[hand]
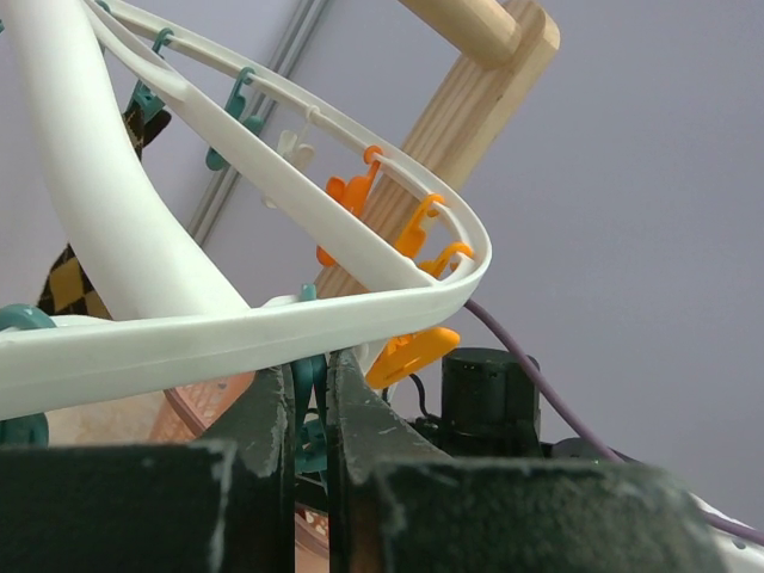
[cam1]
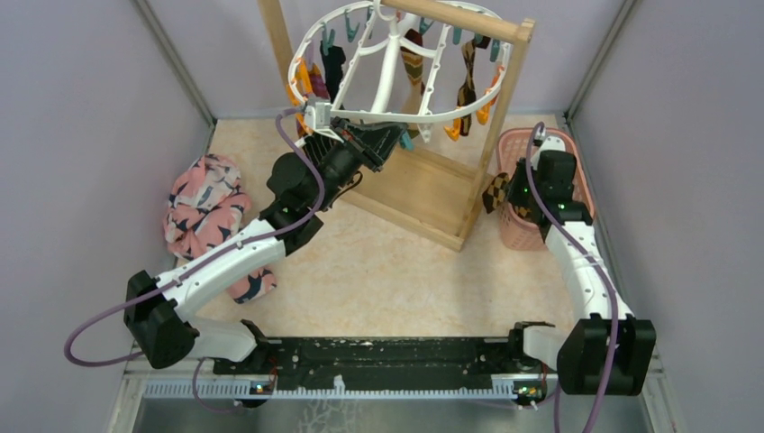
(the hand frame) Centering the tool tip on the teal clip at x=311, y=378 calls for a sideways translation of 1 mm left.
